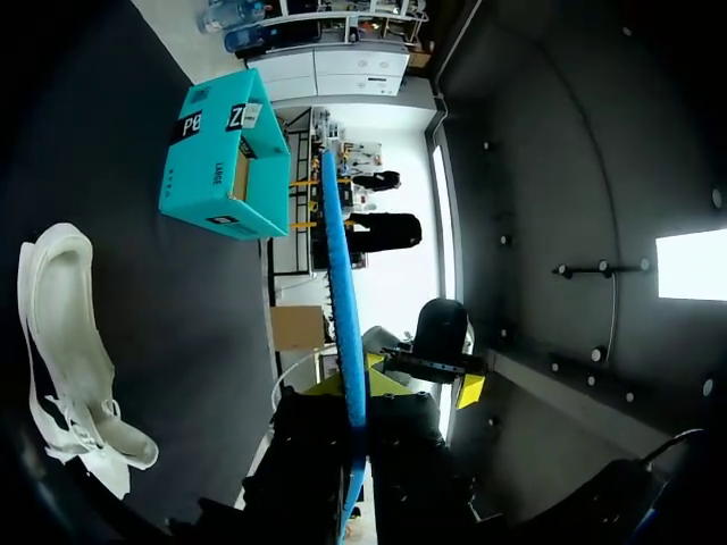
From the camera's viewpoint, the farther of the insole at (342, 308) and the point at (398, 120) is the point at (398, 120).
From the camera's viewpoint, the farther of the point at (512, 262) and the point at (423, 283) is the point at (423, 283).
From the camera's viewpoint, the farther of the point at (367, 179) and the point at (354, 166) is the point at (354, 166).
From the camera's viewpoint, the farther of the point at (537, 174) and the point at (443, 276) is the point at (443, 276).
